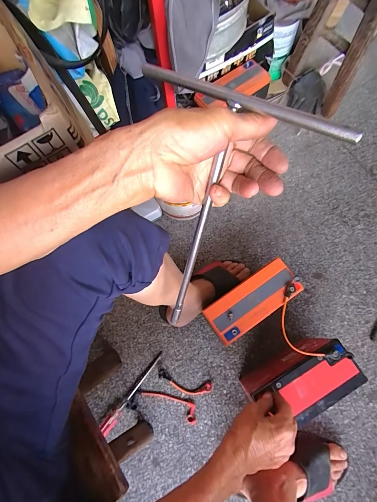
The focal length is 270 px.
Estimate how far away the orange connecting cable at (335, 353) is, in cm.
45.7
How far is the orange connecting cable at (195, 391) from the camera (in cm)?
58.1
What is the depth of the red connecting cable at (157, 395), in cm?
57.3
